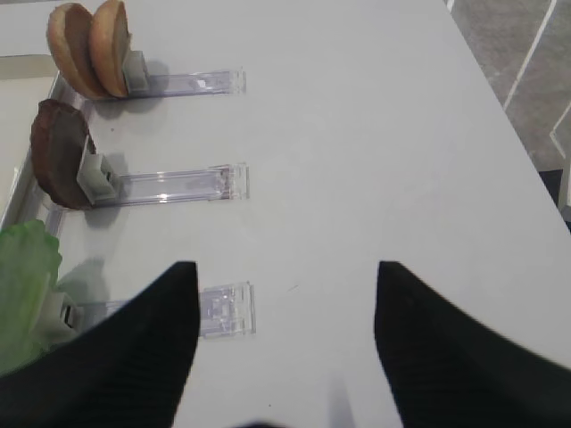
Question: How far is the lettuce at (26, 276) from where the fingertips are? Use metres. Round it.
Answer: 0.24 m

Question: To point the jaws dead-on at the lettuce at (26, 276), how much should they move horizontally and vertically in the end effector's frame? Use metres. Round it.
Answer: left: 0.17 m / down: 0.08 m

